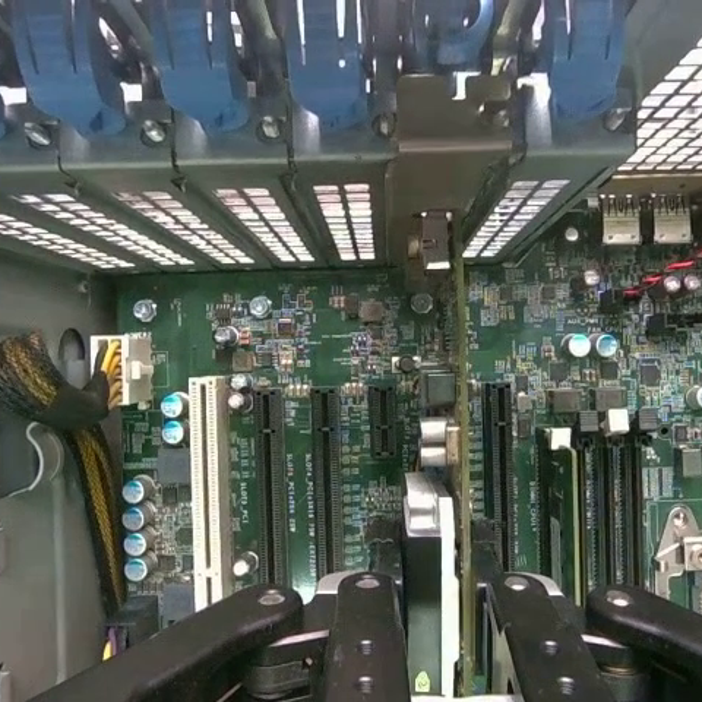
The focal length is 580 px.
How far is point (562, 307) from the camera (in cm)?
21.2
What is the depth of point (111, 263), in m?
0.188
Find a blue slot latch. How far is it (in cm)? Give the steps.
Position in the image: (326, 44)
Edges: (289, 67), (363, 62)
Span in pixels = sqrt((363 - 289)**2 + (67 - 62)**2) = 74 px
Real span ~ 1.2 cm
Depth = focal length * real span / span in pixels = 580 * 1.2 / 74 = 9.4 cm
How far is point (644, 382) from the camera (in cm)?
21.2
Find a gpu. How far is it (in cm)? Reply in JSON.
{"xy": [435, 454], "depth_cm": 15.6}
